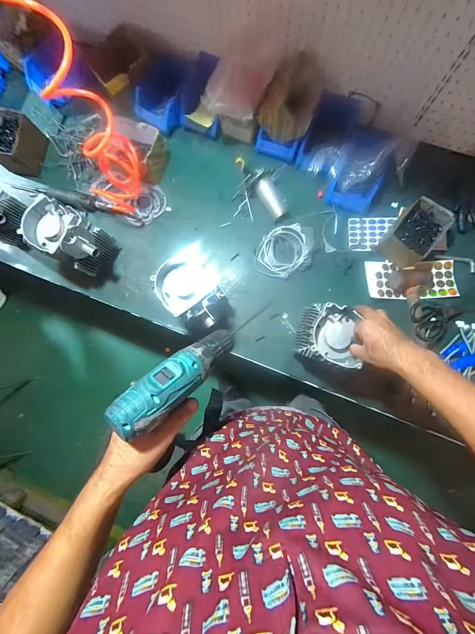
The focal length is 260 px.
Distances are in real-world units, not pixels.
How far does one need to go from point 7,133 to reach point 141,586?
1120 mm

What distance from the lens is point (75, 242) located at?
0.61m

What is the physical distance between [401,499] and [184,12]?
1081mm

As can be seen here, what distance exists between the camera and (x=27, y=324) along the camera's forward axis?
1.57 m

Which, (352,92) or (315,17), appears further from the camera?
(352,92)

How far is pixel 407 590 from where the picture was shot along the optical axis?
16.0 cm

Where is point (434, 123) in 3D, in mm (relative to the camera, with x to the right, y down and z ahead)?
(510, -499, 681)

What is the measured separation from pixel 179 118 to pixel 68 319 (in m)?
1.27

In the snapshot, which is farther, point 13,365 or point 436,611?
point 13,365

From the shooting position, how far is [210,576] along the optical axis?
0.19 m

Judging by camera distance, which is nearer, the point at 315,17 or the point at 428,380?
the point at 428,380

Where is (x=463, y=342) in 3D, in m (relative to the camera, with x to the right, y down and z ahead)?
(0.577, 0.066, 0.674)

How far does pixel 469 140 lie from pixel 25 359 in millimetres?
2209

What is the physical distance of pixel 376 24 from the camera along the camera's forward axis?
1.794 feet

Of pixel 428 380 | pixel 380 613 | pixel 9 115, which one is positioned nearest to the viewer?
pixel 380 613

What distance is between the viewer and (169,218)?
0.80 meters

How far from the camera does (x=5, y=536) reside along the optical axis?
3.792 ft

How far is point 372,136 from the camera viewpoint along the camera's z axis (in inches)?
28.13

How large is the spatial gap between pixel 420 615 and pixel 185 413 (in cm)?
26.1

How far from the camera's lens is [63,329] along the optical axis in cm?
158.4

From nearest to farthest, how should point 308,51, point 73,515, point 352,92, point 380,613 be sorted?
point 380,613 < point 73,515 < point 308,51 < point 352,92

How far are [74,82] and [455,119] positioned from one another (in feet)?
3.52

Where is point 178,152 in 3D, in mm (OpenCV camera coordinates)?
(-182, -506, 812)
